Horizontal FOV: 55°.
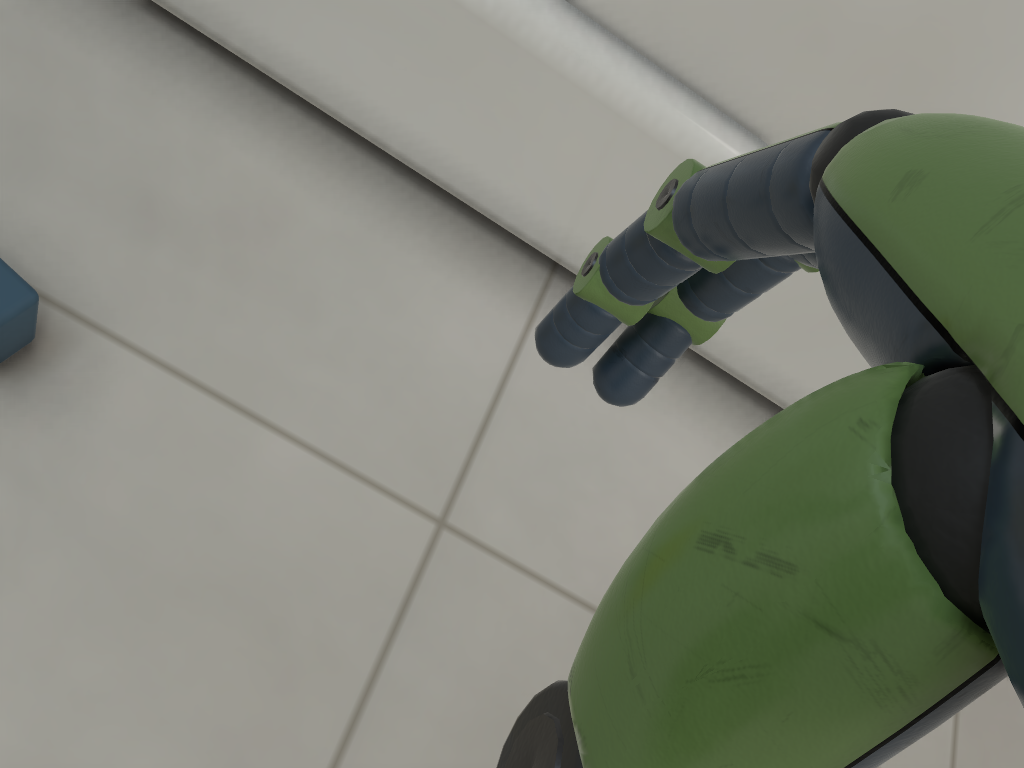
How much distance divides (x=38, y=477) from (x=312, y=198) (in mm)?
198

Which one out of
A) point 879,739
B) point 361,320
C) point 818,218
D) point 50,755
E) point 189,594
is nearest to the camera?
point 879,739

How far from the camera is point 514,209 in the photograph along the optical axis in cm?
52.8

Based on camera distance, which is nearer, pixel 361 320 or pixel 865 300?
pixel 865 300

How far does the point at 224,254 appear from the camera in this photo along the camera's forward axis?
0.472 m

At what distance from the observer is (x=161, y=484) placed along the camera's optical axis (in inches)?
16.24

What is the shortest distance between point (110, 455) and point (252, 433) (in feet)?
0.199

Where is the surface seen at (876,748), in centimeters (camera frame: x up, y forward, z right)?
(-3.1, 8.4, 3.1)

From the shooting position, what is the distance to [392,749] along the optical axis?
16.11 inches

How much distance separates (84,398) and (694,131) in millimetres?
298

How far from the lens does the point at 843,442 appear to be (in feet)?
0.261

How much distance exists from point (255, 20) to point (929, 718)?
0.485 m

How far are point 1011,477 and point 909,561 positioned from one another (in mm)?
11

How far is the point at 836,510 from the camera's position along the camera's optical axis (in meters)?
0.078

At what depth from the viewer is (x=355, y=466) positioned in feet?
1.496

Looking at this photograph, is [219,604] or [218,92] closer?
[219,604]

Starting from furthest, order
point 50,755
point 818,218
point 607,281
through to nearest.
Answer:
point 50,755, point 607,281, point 818,218

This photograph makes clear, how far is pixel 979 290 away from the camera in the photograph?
8.1 centimetres

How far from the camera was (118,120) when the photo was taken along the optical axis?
18.77 inches

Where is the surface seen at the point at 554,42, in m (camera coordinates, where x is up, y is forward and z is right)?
(0.155, 0.443, 0.019)

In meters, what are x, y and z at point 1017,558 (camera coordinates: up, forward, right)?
(-0.012, 0.066, 0.034)

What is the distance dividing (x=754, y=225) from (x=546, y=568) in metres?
0.352

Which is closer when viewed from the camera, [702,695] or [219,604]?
[702,695]
